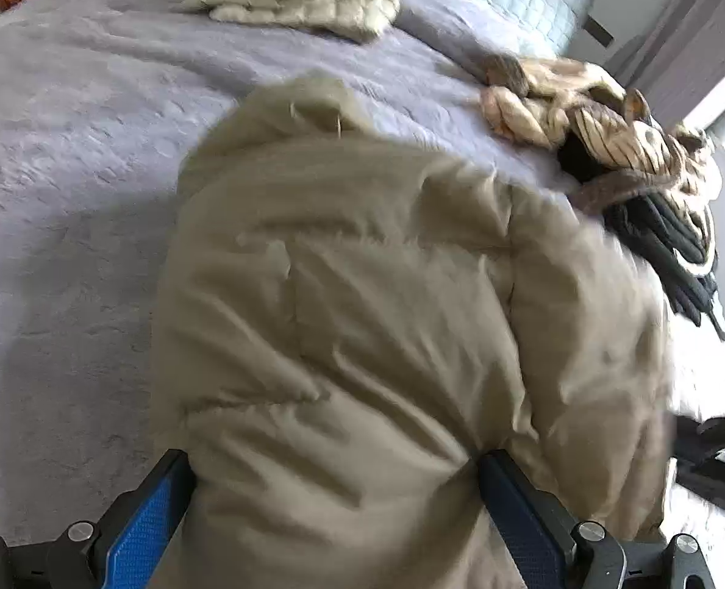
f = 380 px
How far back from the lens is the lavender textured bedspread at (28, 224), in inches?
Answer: About 7.1 in.
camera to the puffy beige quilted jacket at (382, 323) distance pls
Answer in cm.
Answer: About 9.5 cm.
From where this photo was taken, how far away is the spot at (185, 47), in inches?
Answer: About 14.2 in.
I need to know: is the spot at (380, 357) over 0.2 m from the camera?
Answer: No.
